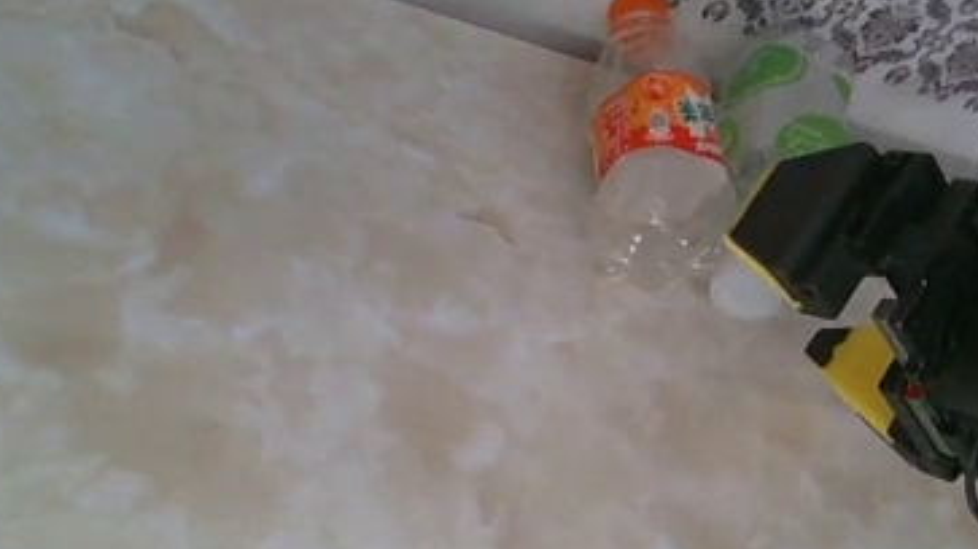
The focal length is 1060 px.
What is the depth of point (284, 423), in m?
0.379
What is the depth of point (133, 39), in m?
0.424
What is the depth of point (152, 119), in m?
0.412
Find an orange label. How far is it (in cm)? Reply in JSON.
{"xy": [661, 106], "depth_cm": 45.8}
